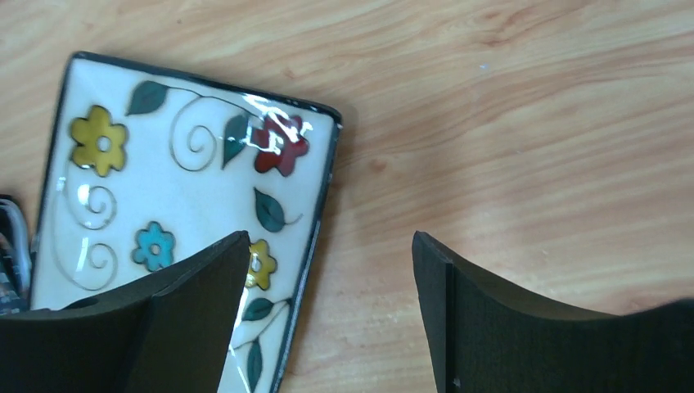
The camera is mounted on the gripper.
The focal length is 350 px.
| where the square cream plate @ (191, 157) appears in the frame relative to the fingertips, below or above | above |
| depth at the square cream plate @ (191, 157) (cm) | 23.6 |
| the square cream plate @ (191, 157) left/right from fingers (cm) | 9.6 left |
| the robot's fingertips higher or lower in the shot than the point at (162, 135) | lower |
